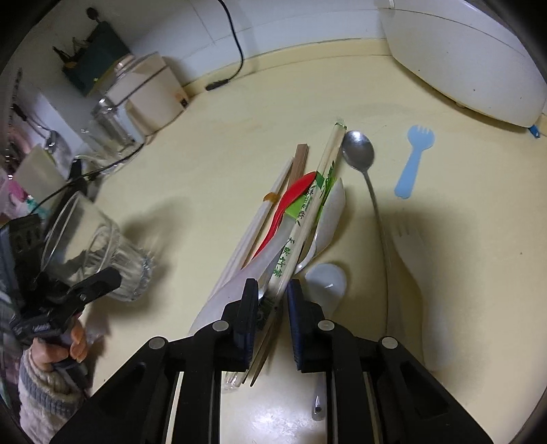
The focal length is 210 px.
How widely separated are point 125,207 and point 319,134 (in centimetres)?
31.7

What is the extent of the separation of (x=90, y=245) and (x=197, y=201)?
0.12 m

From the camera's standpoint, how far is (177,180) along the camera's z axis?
0.26m

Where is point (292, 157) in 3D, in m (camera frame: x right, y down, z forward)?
(0.022, -0.075, 0.199)

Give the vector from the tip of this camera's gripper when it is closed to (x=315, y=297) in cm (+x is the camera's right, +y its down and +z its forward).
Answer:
(2.5, 0.2, -1.0)

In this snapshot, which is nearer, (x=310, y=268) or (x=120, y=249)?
(x=310, y=268)

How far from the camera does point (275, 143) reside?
0.728ft

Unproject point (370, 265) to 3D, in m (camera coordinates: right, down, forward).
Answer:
(0.065, 0.021, 0.125)

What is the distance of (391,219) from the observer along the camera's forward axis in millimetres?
134

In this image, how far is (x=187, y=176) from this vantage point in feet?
0.84

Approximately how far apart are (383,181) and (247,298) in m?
0.14

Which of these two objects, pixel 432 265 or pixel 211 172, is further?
pixel 211 172

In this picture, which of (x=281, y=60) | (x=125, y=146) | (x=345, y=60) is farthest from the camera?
(x=125, y=146)

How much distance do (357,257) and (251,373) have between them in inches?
4.08

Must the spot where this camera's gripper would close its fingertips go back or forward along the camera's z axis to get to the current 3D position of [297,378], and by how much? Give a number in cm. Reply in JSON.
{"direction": "back", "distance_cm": 2.4}

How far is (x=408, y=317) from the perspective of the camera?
0.325ft

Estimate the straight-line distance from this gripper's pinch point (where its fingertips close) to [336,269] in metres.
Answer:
0.04

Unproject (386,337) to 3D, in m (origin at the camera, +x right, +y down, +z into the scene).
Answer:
(0.046, 0.041, 0.066)

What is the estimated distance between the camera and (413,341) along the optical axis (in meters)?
0.09

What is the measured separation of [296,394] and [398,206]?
0.485 feet

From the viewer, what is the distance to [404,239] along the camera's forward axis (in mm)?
123

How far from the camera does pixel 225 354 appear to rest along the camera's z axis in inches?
2.62

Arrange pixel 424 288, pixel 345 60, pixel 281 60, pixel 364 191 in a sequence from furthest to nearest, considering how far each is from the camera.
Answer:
pixel 281 60 → pixel 345 60 → pixel 364 191 → pixel 424 288

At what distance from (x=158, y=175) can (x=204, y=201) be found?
14.9cm

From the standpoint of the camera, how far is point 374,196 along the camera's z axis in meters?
0.15

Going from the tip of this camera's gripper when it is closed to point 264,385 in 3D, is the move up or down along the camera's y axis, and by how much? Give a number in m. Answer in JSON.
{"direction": "down", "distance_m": 0.061}

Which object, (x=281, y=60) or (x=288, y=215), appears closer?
(x=288, y=215)
